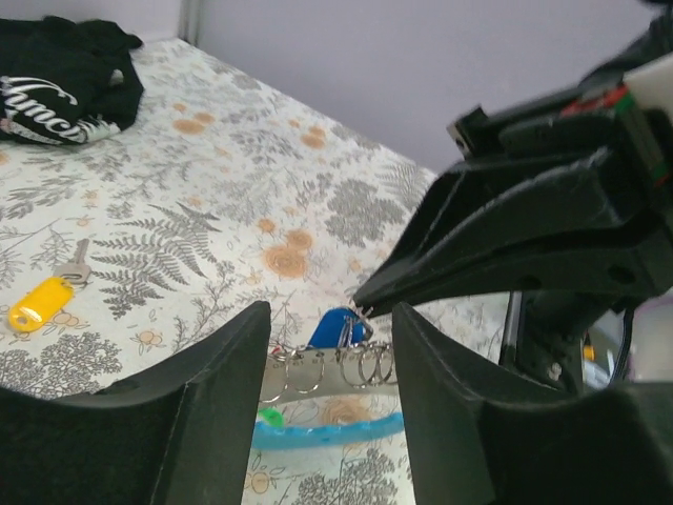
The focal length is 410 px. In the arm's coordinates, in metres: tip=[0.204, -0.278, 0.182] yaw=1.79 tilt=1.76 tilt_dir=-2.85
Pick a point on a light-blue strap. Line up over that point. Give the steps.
Light-blue strap: at (290, 437)
Where the gripper would land: (243, 491)
Offset right in the picture ≈ 0.019 m
Offset up in the picture ≈ 0.020 m
Picture right, in the arm's axes = (cos(yaw), sin(yaw)) = (cos(1.79), sin(1.79)) = (-0.217, 0.976)
Picture up, in the arm's axes = (-sin(yaw), cos(yaw)) = (-0.976, -0.217)
Move = offset right × picture right + offset up × picture up = 0.019 × (-0.217, 0.976) + 0.020 × (-0.976, -0.217) = (-0.024, 0.014) m
New position = tip + move = (0.204, -0.278) + (-0.024, 0.014) = (0.180, -0.264) m
Length of the move = √((-0.024)² + 0.014²) = 0.028 m
Lined up before moving (within 0.02 m)? 0.028 ≥ 0.02, so no
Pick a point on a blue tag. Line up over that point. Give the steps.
Blue tag: at (330, 331)
Where the gripper would land: (243, 491)
Offset right in the picture ≈ 0.015 m
Offset up in the picture ≈ 0.029 m
Picture right, in the arm's axes = (cos(yaw), sin(yaw)) = (cos(1.79), sin(1.79)) = (-0.217, 0.976)
Picture up, in the arm's axes = (-sin(yaw), cos(yaw)) = (-0.976, -0.217)
Move = offset right × picture right + offset up × picture up = 0.015 × (-0.217, 0.976) + 0.029 × (-0.976, -0.217) = (-0.032, 0.008) m
New position = tip + move = (0.204, -0.278) + (-0.032, 0.008) = (0.172, -0.270) m
Length of the move = √((-0.032)² + 0.008²) = 0.033 m
Lined up before moving (within 0.02 m)? 0.033 ≥ 0.02, so no
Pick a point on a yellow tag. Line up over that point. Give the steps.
Yellow tag: at (49, 297)
Where the gripper would land: (243, 491)
Offset right in the picture ≈ -0.162 m
Offset up in the picture ≈ 0.106 m
Picture right, in the arm's axes = (cos(yaw), sin(yaw)) = (cos(1.79), sin(1.79)) = (-0.217, 0.976)
Picture up, in the arm's axes = (-sin(yaw), cos(yaw)) = (-0.976, -0.217)
Move = offset right × picture right + offset up × picture up = -0.162 × (-0.217, 0.976) + 0.106 × (-0.976, -0.217) = (-0.068, -0.181) m
New position = tip + move = (0.204, -0.278) + (-0.068, -0.181) = (0.136, -0.459) m
Length of the move = √((-0.068)² + (-0.181)²) = 0.193 m
Lined up before moving (within 0.02 m)? 0.193 ≥ 0.02, so no
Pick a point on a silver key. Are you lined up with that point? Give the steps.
Silver key: at (76, 270)
Where the gripper would land: (243, 491)
Offset right in the picture ≈ -0.161 m
Offset up in the picture ≈ 0.141 m
Picture right, in the arm's axes = (cos(yaw), sin(yaw)) = (cos(1.79), sin(1.79)) = (-0.217, 0.976)
Picture up, in the arm's axes = (-sin(yaw), cos(yaw)) = (-0.976, -0.217)
Move = offset right × picture right + offset up × picture up = -0.161 × (-0.217, 0.976) + 0.141 × (-0.976, -0.217) = (-0.103, -0.188) m
New position = tip + move = (0.204, -0.278) + (-0.103, -0.188) = (0.101, -0.466) m
Length of the move = √((-0.103)² + (-0.188)²) = 0.214 m
Lined up (within 0.02 m)? 0.214 ≥ 0.02, so no
